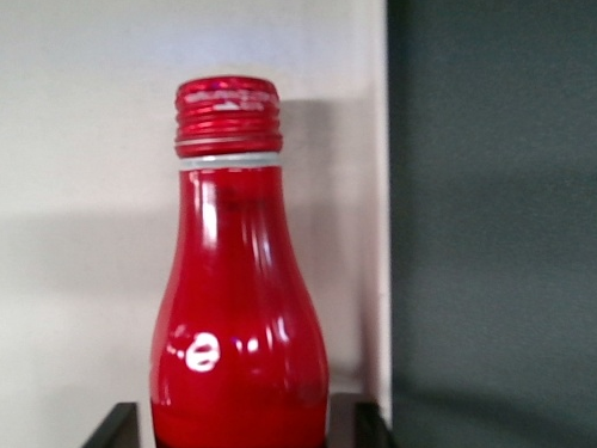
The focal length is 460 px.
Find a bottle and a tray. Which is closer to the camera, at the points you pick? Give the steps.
Bottle: pixel (239, 333), depth ~ 12.2 cm
Tray: pixel (28, 153), depth ~ 17.2 cm
Depths: 12.2 < 17.2
Closer to the camera: bottle
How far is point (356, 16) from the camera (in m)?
0.14
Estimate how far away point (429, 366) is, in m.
0.16
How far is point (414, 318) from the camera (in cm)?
15.4
